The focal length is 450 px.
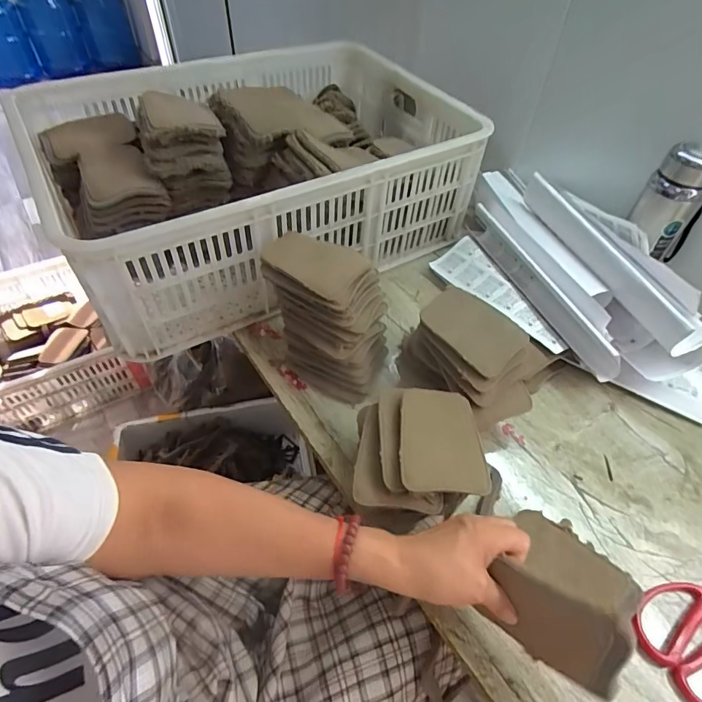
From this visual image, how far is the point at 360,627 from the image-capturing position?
1.490 feet

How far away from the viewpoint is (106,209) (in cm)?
59.7

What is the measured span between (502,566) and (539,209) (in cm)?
57.9

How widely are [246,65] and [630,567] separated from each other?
39.53 inches

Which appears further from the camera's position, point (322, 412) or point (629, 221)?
point (629, 221)

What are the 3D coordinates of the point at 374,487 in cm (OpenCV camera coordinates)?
(2.3, 13.3, 43.4)

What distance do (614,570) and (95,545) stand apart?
469 millimetres

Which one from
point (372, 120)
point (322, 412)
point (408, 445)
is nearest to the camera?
point (408, 445)

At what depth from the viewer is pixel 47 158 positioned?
66.3cm

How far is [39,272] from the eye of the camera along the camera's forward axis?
135.3 cm

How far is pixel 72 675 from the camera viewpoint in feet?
0.732

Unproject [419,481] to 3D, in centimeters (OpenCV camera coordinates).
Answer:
(6.4, 12.3, 42.0)

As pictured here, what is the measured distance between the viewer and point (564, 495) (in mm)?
509

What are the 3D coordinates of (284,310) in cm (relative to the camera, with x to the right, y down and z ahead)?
(-8.4, -5.1, 56.8)

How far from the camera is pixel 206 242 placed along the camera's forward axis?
51.7 cm

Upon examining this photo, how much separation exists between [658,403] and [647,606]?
0.898ft

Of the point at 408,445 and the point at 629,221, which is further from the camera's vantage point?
the point at 629,221

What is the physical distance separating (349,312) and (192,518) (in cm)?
26.3

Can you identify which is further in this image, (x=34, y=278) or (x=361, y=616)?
(x=34, y=278)

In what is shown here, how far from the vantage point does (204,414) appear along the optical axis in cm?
101.0

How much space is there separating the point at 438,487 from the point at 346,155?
0.564 metres

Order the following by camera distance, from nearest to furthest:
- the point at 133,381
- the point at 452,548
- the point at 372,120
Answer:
the point at 452,548 → the point at 372,120 → the point at 133,381

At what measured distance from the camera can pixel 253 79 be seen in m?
0.898
